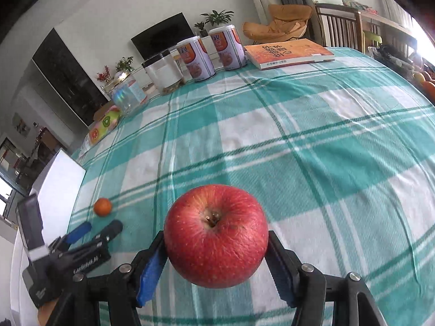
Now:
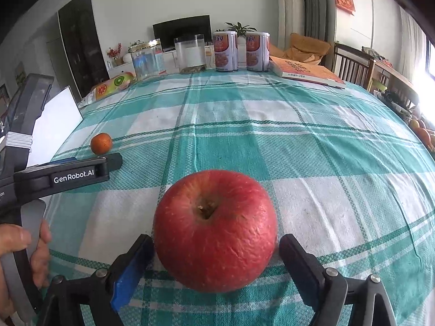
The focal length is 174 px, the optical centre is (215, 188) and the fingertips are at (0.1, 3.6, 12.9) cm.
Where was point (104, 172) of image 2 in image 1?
[105, 255]
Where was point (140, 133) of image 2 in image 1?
[131, 190]
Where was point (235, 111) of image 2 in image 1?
[210, 142]
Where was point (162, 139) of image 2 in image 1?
[148, 196]
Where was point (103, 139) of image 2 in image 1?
[102, 205]
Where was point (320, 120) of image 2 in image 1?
[305, 124]
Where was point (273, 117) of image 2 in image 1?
[248, 141]
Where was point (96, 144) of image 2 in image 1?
[98, 211]
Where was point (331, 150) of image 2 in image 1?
[316, 169]
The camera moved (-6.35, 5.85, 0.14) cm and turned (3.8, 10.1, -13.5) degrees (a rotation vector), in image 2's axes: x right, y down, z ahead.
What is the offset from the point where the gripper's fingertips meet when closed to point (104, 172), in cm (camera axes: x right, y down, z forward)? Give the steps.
In image 1: (105, 255)
Lens distortion: too large to triangulate
Depth ≈ 11.6 cm
Right of the camera ≈ -8.7 cm
Down from the camera ≈ -1.3 cm
Offset = (right, down, depth) - fingertips = (-8.7, -1.3, 11.6) - (0.1, 3.6, 12.9) = (-8.8, -4.9, -1.3) cm
Between the fingers? no
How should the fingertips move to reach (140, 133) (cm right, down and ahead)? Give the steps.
In image 1: (131, 190)
Lens distortion: large, but it has little effect on this depth
With the camera's turn undone = (131, 190) rotated by (-3.8, -10.1, 13.5) degrees = (90, 177)
Parallax in x = 90 - 140 = -50 px
Pixels from centre = 90 - 215 = -125 px
Depth = (focal length · move right - pixels from centre · move ahead) / parallax = (174 · (-6.35) - (-125) · 0.14) / (-50) = (-1104.9 - (-17.5)) / (-50) = -1087.4 / (-50) = 21.7 cm
Right of the camera ≈ -10.4 cm
Down from the camera ≈ -7.6 cm
Offset = (right, down, depth) - fingertips = (-10.4, -7.6, 21.7) - (0.1, 3.6, 12.9) = (-10.5, -11.2, 8.8) cm
Between the fingers? no
